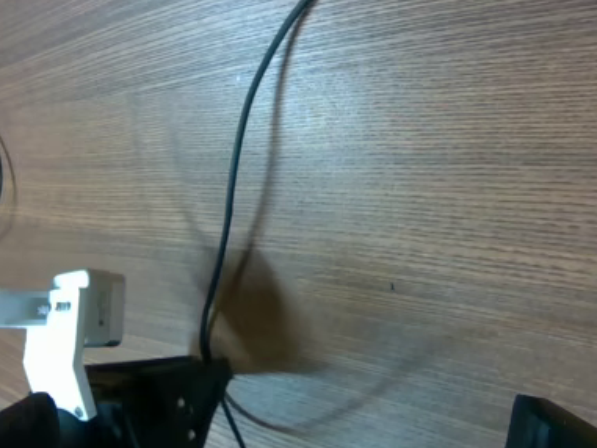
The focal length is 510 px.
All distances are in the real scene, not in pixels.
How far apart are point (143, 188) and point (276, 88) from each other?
134mm

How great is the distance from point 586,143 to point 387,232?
3.84 inches

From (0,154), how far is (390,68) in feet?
1.224

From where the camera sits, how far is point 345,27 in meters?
0.252

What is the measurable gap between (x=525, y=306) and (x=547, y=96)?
0.093 m

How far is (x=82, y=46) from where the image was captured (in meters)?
0.361

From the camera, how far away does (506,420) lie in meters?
0.249

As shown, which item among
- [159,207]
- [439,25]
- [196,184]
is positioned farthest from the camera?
[159,207]

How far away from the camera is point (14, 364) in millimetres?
525

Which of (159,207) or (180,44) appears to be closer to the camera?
(180,44)

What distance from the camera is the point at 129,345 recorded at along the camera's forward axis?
1.330 ft

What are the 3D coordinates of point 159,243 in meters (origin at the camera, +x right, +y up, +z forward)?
(-0.099, -0.014, 0.360)

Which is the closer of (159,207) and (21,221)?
(159,207)

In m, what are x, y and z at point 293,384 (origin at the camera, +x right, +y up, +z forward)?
(-0.003, -0.102, 0.320)

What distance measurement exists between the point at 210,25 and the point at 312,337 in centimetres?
19.2

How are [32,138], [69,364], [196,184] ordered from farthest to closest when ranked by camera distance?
[32,138]
[196,184]
[69,364]

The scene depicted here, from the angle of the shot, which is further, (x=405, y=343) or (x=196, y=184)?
(x=196, y=184)

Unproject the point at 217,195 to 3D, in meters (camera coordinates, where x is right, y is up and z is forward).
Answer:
(-0.051, 0.018, 0.321)

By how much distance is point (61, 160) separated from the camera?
403 millimetres

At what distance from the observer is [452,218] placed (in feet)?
0.797

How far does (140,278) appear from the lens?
38.0 cm

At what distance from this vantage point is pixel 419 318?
10.36 inches
